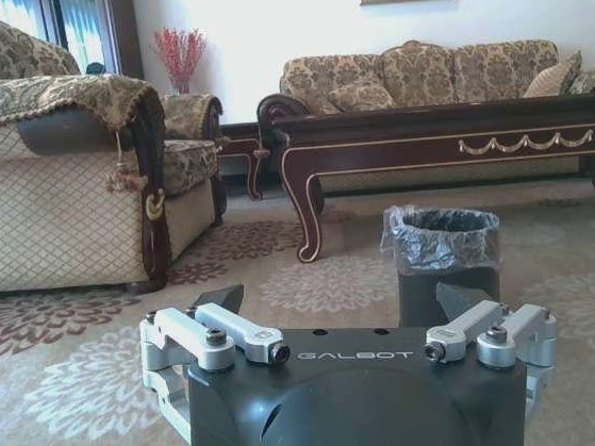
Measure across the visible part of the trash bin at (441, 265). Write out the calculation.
True size ≈ 19.7 cm
Opposite edges: (396, 266), (498, 264)
Size in the image = √((498 − 396)² + (266 − 264)²) = 102 px
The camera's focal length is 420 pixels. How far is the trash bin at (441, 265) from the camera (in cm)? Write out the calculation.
Distance from the camera = focal length × true size ÷ size in the image = 420 × 19.7 ÷ 102 = 81.1 cm
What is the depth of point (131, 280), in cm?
128.4
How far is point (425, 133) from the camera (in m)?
1.415
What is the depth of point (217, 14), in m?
3.315
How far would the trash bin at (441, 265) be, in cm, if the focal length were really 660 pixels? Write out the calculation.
Distance from the camera = focal length × true size ÷ size in the image = 660 × 19.7 ÷ 102 = 127.5 cm
